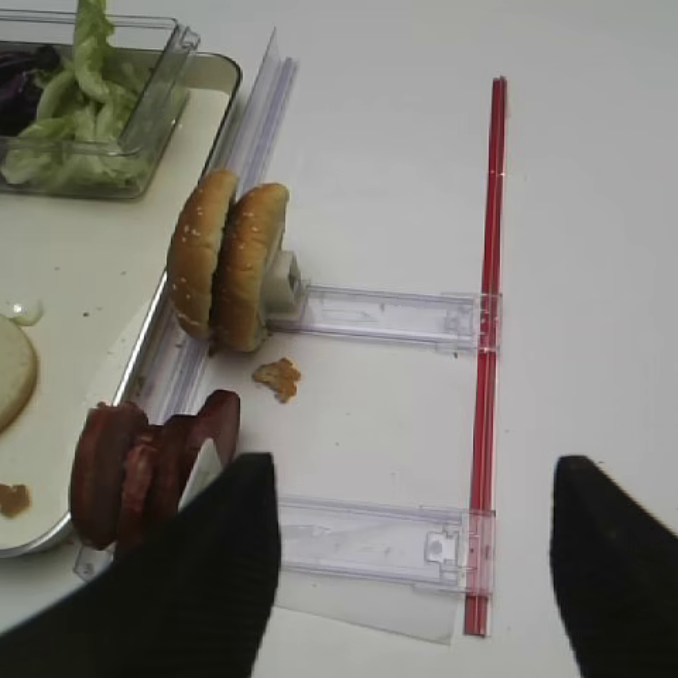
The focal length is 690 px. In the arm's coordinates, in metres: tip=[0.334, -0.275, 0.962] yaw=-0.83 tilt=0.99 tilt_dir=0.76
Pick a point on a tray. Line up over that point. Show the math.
Tray: at (84, 257)
Spot straight below the gripper: below the picture
Gap right in the picture ≈ -0.206 m
Gap up in the picture ≈ 0.229 m
Picture right, in the arm's axes = (cos(yaw), sin(yaw)) = (cos(-0.83), sin(-0.83)) = (0.675, -0.738)
Picture up, in the arm's axes = (-sin(yaw), cos(yaw)) = (0.738, 0.675)
Move = gap right × picture right + gap up × picture up = -0.206 × (0.675, -0.738) + 0.229 × (0.738, 0.675) = (0.030, 0.307) m
Target = tip + move = (0.334, -0.275) + (0.030, 0.307) = (0.364, 0.032) m
Length of the move = √(0.030² + 0.307²) = 0.308 m
Lined up already (within 0.02 m)? 0.308 ≥ 0.02, so no
